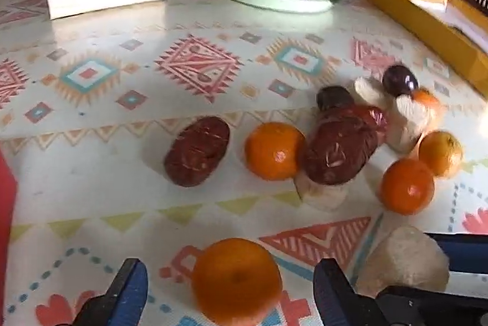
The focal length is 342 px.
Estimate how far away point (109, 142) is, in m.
0.202
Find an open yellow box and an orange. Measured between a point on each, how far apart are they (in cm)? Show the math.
Open yellow box: at (454, 40), depth ≈ 32.0 cm
Orange: at (237, 282), depth ≈ 12.1 cm
Gap across the image ≈ 33.2 cm
Depth gap = 32.0 − 12.1 = 19.9 cm
Straight-line distance = √(gap across the image² + depth gap²) = √(33.2² + 19.9²) = 38.7 cm
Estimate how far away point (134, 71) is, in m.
0.256
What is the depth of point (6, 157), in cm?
18.6
